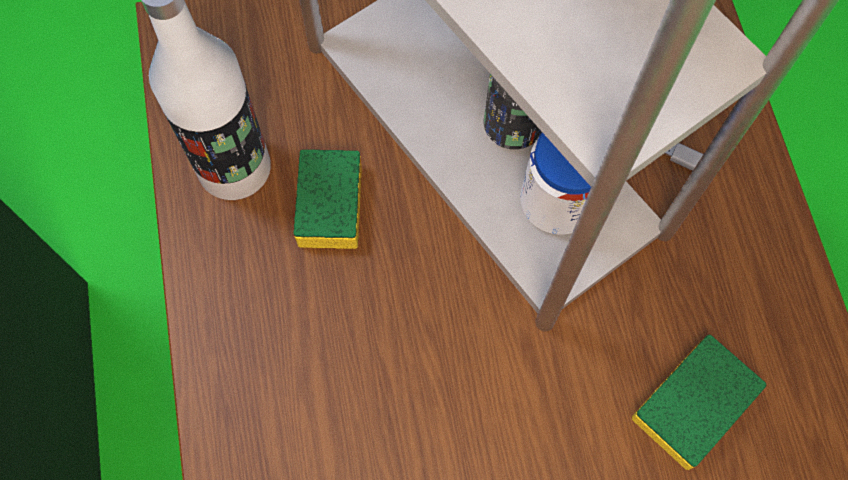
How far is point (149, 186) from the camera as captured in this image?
1873 mm

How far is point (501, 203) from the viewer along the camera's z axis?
93.9 centimetres

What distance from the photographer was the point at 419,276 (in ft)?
3.039

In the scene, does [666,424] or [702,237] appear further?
[702,237]

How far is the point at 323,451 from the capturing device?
0.865 metres

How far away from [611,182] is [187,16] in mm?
352

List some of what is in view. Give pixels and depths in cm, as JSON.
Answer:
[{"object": "plug", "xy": [684, 156], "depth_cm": 96.4}]

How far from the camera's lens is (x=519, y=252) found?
92.0cm

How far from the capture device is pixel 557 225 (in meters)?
0.900

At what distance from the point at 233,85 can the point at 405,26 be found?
283mm

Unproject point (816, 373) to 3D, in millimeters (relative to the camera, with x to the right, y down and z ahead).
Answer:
(375, 128, 894)

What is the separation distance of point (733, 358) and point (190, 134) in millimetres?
536

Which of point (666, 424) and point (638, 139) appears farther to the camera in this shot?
point (666, 424)

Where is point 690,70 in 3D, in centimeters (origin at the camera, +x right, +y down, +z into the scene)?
(18.5, -11.7, 64.8)

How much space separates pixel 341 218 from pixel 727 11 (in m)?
0.496

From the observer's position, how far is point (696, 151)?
96.7 centimetres

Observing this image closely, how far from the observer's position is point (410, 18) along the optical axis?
101.6 cm

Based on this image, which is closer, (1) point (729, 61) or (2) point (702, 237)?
(1) point (729, 61)
